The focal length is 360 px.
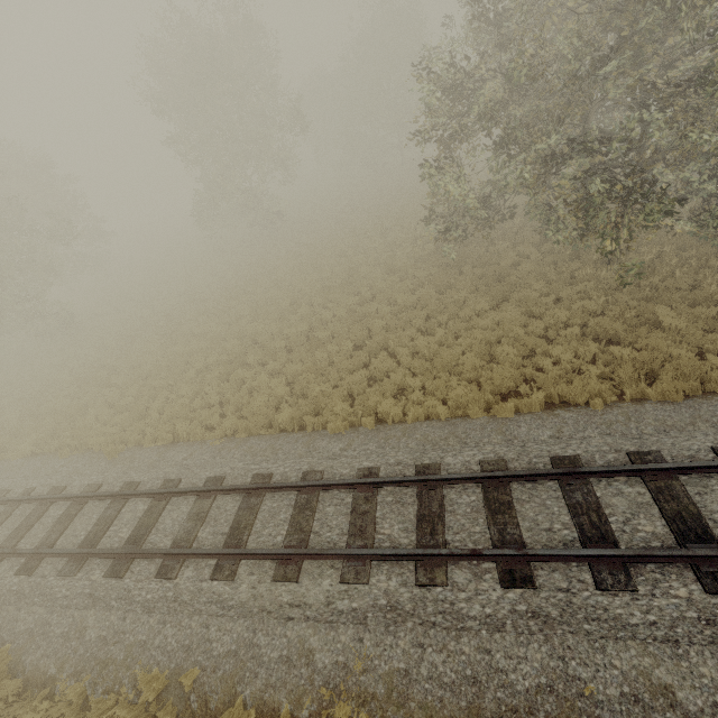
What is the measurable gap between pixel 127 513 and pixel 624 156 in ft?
52.3

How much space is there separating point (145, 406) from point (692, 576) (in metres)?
16.5

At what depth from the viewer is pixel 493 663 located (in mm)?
5277

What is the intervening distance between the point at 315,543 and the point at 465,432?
13.9 ft

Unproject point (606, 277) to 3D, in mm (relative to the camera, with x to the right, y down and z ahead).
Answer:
(8769, -2883, 12727)

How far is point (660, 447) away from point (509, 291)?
26.5 ft

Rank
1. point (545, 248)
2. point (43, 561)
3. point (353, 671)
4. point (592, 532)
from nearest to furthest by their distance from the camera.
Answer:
1. point (353, 671)
2. point (592, 532)
3. point (43, 561)
4. point (545, 248)

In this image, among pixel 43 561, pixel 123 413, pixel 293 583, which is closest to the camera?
pixel 293 583

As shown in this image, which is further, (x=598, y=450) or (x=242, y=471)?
(x=242, y=471)

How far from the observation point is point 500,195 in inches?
582

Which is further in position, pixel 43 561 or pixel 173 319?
pixel 173 319

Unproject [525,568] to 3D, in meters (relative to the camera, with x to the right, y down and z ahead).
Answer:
(2.76, 3.47, 5.95)

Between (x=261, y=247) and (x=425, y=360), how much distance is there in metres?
21.1

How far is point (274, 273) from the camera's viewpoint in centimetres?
2345

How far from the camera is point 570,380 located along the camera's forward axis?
388 inches

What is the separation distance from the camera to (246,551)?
24.1ft

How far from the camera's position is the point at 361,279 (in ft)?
61.3

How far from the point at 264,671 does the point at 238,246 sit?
30.8 m

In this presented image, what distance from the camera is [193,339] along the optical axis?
720 inches

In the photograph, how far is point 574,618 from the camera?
536 cm

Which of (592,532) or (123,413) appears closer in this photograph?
(592,532)

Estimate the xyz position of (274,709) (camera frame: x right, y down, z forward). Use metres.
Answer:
(-1.34, 5.53, 5.66)
